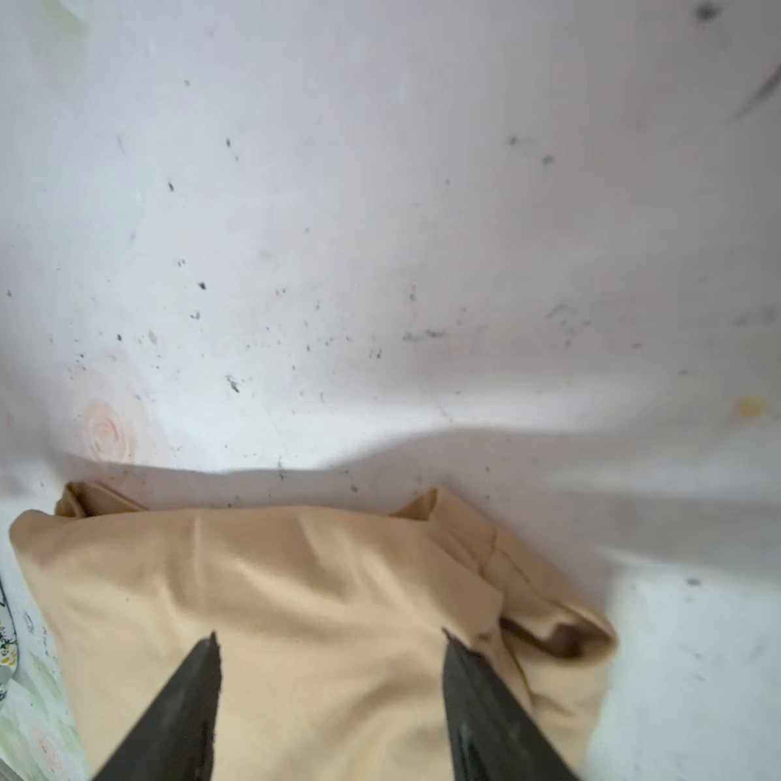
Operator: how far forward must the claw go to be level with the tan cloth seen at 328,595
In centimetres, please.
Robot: Approximately 2.2 cm.
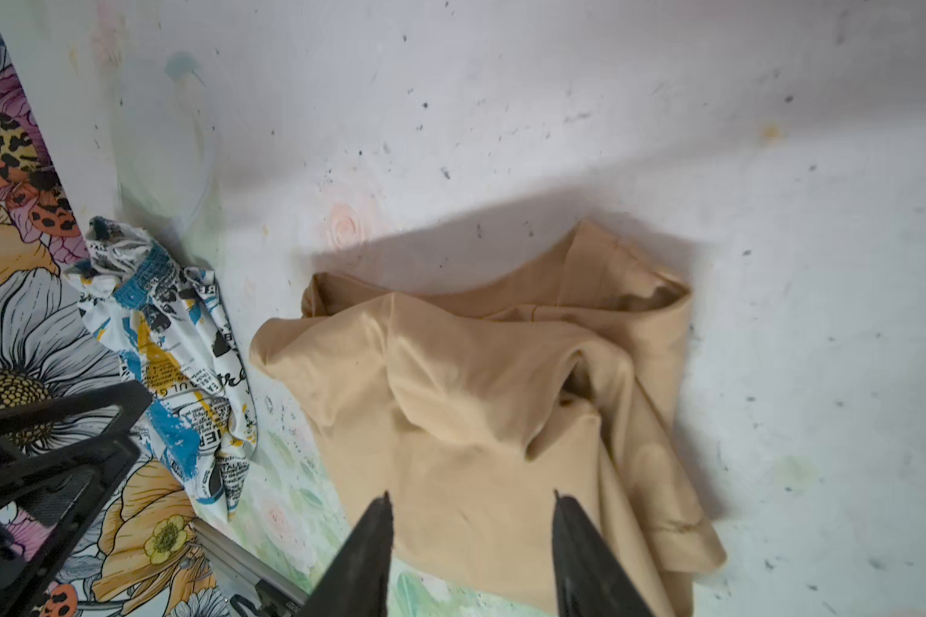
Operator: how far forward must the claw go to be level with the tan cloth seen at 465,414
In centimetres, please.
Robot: Approximately 5.6 cm.
